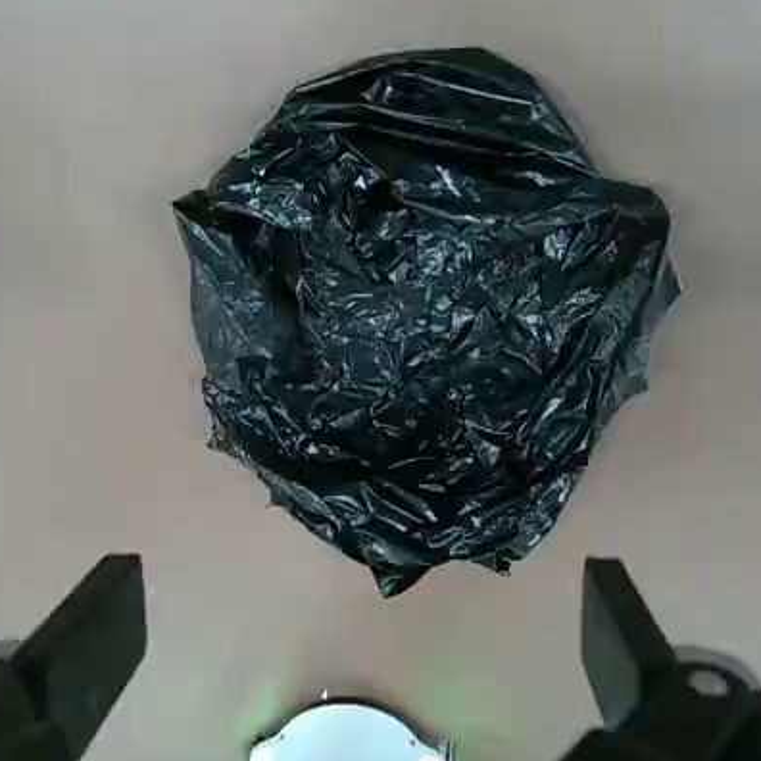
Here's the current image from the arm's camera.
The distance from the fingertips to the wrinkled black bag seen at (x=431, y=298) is 15.6 inches.
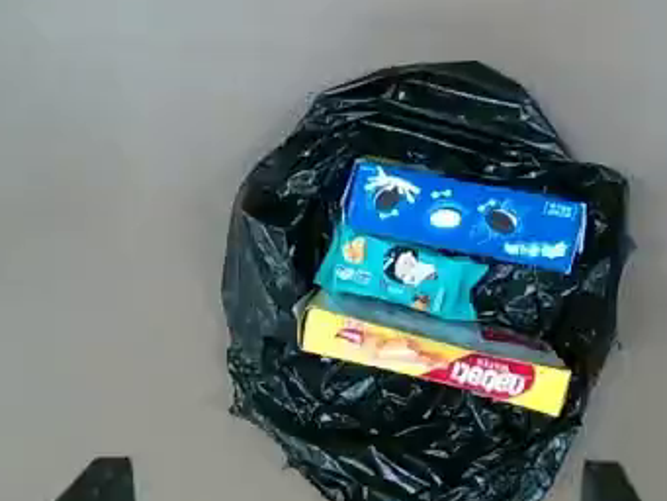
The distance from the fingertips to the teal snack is 17.1 inches.
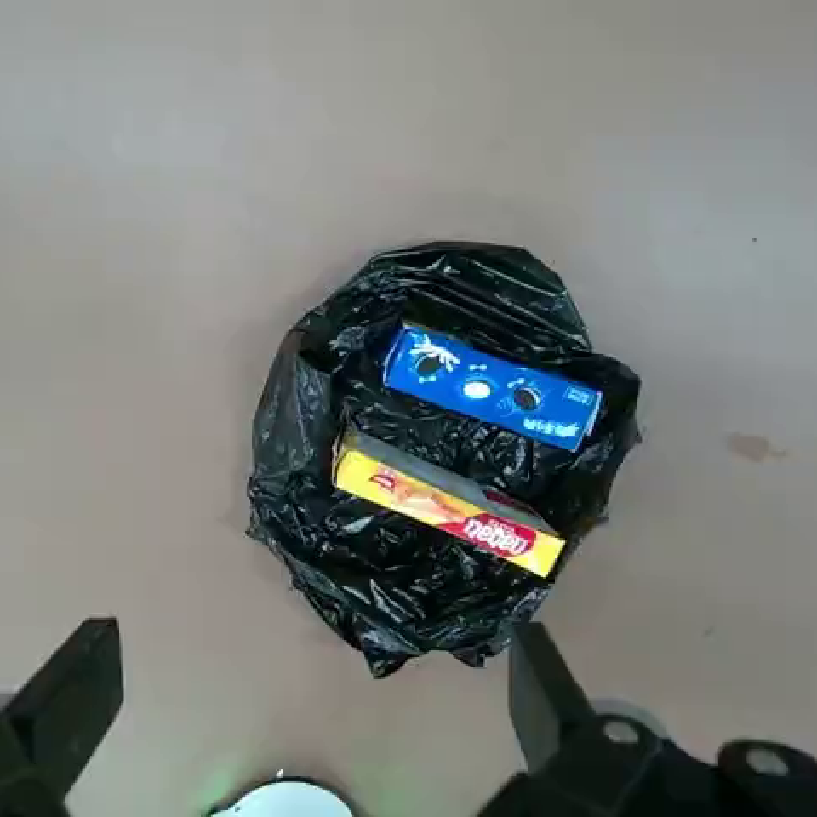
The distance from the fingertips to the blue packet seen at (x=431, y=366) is 15.4 inches.
